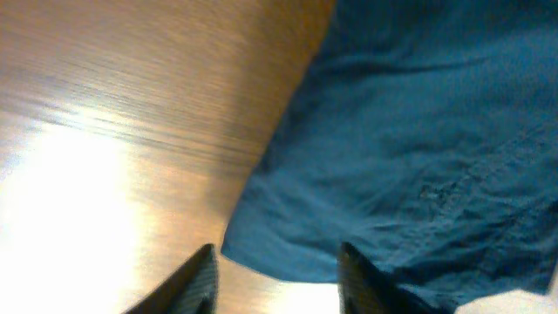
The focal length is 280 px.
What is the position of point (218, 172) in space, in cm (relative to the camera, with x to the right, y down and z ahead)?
(-4.6, 1.1, 21.0)

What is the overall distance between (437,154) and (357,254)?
0.100m

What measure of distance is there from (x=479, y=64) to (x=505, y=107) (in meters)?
0.034

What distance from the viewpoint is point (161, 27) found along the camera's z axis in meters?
0.159

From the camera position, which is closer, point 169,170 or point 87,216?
point 169,170

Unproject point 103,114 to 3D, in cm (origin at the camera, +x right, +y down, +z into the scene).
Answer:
(-11.8, -2.9, 18.8)

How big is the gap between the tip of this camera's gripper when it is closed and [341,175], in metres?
0.078

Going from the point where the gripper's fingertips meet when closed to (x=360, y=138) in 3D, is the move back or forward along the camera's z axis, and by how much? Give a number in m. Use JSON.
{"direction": "forward", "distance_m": 0.050}

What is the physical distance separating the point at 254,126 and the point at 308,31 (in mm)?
67

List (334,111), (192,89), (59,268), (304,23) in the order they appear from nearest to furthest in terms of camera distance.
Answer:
1. (334,111)
2. (304,23)
3. (192,89)
4. (59,268)

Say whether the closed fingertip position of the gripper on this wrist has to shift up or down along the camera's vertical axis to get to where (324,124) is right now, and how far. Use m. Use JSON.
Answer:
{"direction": "up", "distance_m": 0.050}

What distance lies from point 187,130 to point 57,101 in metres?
0.085

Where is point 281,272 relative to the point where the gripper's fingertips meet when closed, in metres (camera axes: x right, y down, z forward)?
(0.002, 0.051, 0.114)

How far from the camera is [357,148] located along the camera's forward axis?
150 mm

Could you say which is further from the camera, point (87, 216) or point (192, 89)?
point (87, 216)

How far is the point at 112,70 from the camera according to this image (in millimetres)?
172

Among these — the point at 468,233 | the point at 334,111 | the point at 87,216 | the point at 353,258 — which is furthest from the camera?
the point at 87,216

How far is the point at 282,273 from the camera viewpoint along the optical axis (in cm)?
20.9

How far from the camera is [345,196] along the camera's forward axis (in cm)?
16.7

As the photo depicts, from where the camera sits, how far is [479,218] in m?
0.192

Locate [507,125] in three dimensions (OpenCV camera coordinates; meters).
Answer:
(0.118, -0.017, 0.145)

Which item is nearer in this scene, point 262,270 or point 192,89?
point 192,89

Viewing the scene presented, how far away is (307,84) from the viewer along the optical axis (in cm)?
13.3

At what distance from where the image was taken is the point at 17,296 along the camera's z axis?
0.301 m

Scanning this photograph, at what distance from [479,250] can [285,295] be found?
0.179 metres

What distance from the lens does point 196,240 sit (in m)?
0.249

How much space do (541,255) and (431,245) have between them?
3.32 inches
